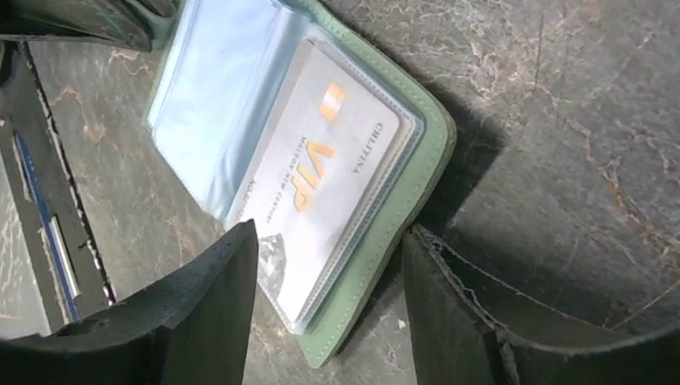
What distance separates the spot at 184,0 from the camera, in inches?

Around 9.0 inches.

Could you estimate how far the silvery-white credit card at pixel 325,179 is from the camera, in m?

Around 0.165 metres.

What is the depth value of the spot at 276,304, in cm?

Around 18.7 centimetres.

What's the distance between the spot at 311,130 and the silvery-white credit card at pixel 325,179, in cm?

Around 1.8 centimetres.

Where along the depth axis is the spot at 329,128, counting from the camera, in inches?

Around 6.4 inches.

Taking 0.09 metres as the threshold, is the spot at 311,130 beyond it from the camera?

Yes.

